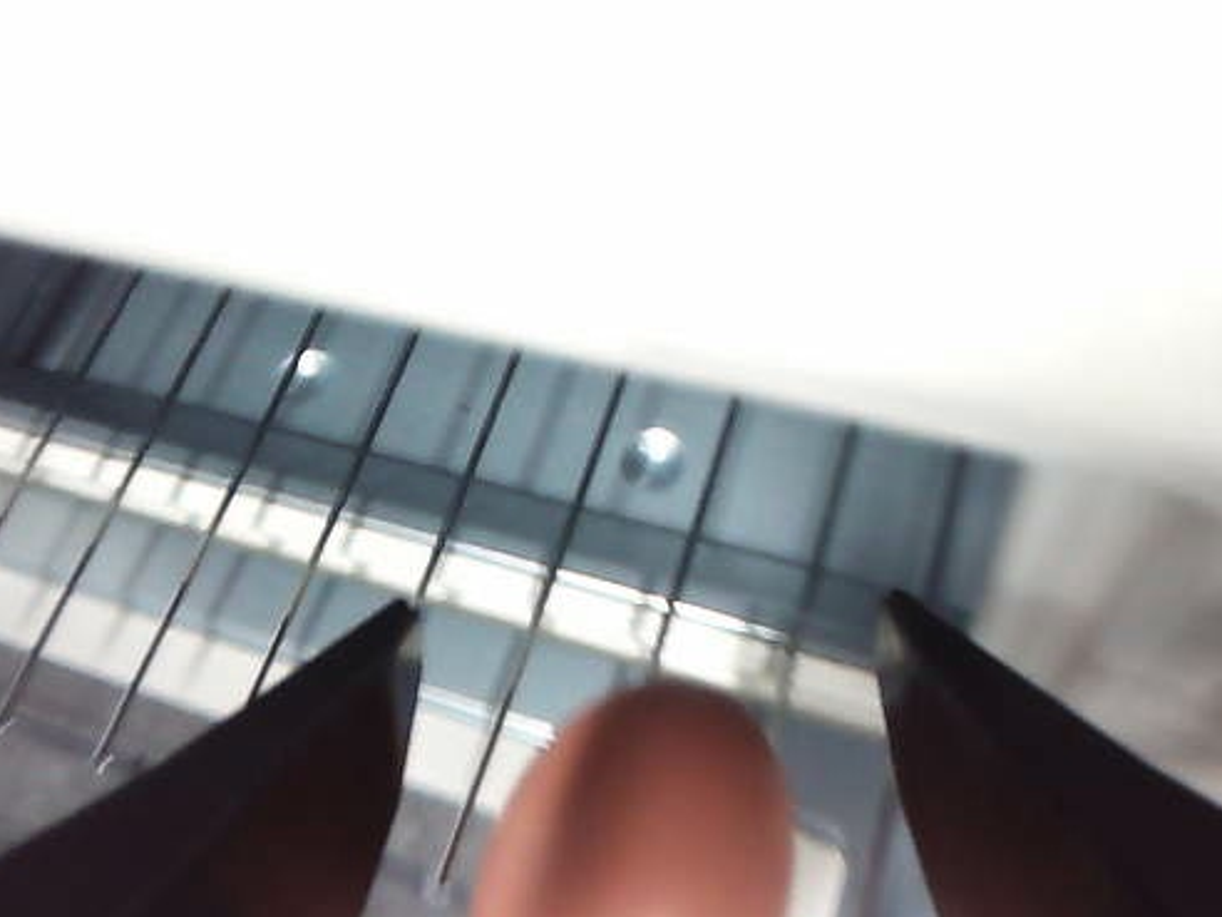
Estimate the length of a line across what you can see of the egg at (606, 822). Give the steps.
Real size ≈ 2.9 cm
Endpoints: (500, 822), (791, 822)
Apparent size = 791 - 500 = 291 px
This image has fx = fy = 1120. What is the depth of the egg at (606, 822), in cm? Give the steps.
Distance from the camera = focal length * real size / apparent size = 1120 * 2.9 / 291 = 11.2 cm
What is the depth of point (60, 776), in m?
0.287
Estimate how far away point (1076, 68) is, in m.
0.082
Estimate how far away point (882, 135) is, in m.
0.083
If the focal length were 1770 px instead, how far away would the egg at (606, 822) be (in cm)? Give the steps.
Distance from the camera = focal length * real size / apparent size = 1770 * 2.9 / 291 = 17.6 cm
